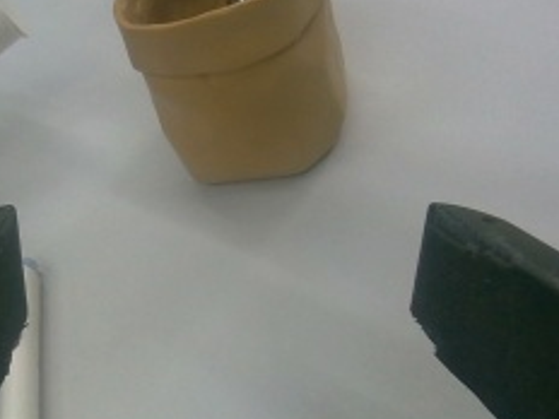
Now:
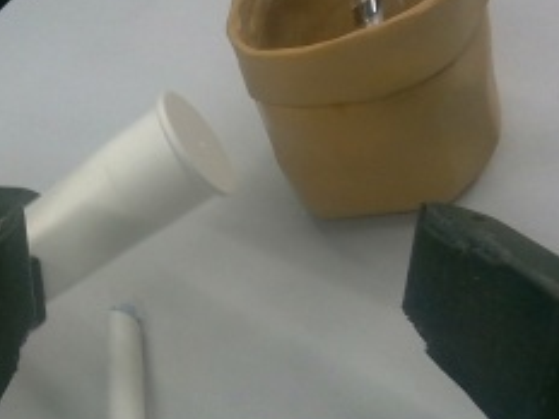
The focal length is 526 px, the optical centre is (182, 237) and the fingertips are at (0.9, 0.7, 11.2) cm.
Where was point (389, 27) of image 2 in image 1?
[240, 7]
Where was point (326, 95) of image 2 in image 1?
[192, 66]
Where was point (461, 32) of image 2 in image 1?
[301, 14]
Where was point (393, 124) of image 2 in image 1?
[251, 94]
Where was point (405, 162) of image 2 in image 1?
[265, 130]
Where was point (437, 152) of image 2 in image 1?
[290, 123]
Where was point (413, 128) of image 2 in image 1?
[268, 99]
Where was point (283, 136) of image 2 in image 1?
[164, 106]
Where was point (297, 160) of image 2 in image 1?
[177, 129]
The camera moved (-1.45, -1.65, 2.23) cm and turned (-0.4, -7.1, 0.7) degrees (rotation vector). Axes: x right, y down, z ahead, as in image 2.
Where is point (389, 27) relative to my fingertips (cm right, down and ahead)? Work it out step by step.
In image 1: (240, 7)
Lens distortion: small
Without the rotation = (240, 7) rotated by (0.4, 7.1, -0.7) degrees = (305, -4)
Parallax in x = 305 - 389 = -84 px
Pixels from centre = 305 - 182 = 123 px
Depth = (focal length * move right - pixels from centre * move ahead) / parallax = (526 * (-1.45) - 123 * 2.23) / (-84) = (-762.7 - 274.29) / (-84) = -1036.99 / (-84) = 12.3 cm
Right of the camera = (x - centre x) * depth / focal length = (389 - 182) * 12.3 / 526 = 4.8 cm
Down from the camera = (y - centre y) * depth / focal length = (27 - 237) * 12.3 / 526 = -4.9 cm
Offset = (right, down, depth) - fingertips = (4.8, -4.9, 12.3) - (0.9, 0.7, 11.2) = (3.9, -5.6, 1.1) cm
Would closing now pinch that exact spot? no
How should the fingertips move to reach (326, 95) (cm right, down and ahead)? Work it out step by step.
In image 1: (192, 66)
Lens distortion: small
Without the rotation = (192, 66) rotated by (0.4, 7.1, -0.7) degrees = (256, 60)
Parallax in x = 256 - 326 = -70 px
Pixels from centre = 256 - 182 = 74 px
Depth = (focal length * move right - pixels from centre * move ahead) / parallax = (526 * (-1.45) - 74 * 2.23) / (-70) = (-762.7 - 165.02) / (-70) = -927.72 / (-70) = 13.3 cm
Right of the camera = (x - centre x) * depth / focal length = (326 - 182) * 13.3 / 526 = 3.6 cm
Down from the camera = (y - centre y) * depth / focal length = (95 - 237) * 13.3 / 526 = -3.6 cm
Offset = (right, down, depth) - fingertips = (3.6, -3.6, 13.3) - (0.9, 0.7, 11.2) = (2.7, -4.3, 2.1) cm
Would closing now pinch that exact spot? no
